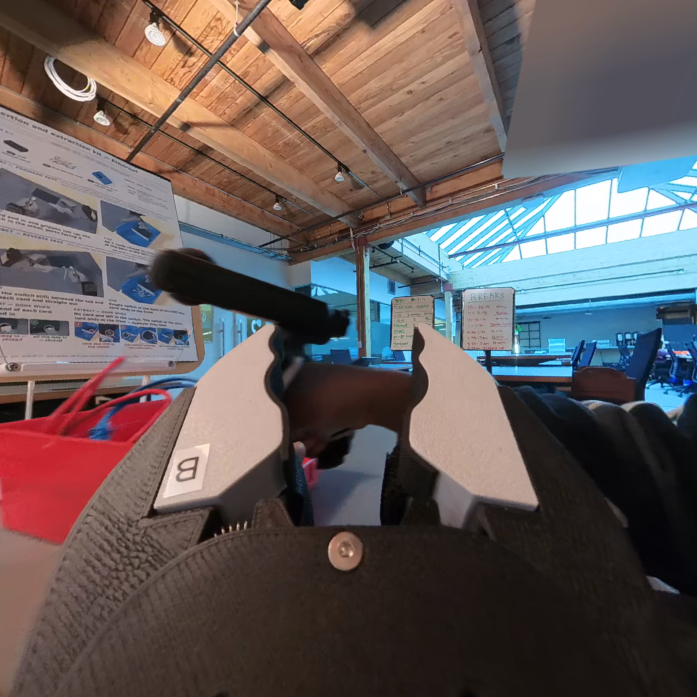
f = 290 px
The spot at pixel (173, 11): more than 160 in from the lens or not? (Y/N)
N.
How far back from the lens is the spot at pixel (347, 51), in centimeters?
I'd say 250.0 cm.
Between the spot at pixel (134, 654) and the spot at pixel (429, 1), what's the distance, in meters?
~3.379 m
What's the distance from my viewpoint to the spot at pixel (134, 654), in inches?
Somewhere near 1.5 in.
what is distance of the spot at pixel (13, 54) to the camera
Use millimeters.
Somewhere near 2488 mm.
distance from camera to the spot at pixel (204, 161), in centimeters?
Roughly 384.6 cm.
